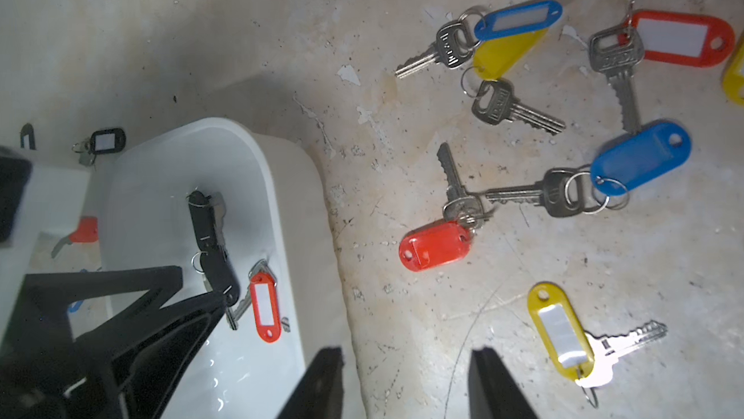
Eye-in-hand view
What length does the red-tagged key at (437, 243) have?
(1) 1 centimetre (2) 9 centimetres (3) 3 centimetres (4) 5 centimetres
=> 4
